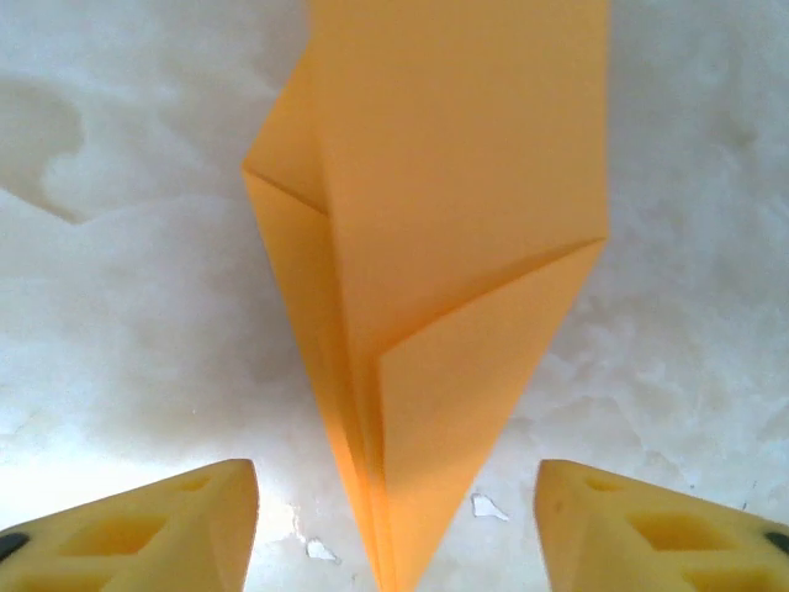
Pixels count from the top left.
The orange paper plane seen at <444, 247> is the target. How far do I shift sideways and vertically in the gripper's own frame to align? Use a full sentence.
Move the gripper 13 mm to the right and 28 mm up.
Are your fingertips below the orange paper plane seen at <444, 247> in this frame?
Yes.
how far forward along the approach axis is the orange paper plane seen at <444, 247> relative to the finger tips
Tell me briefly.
56 mm or so.
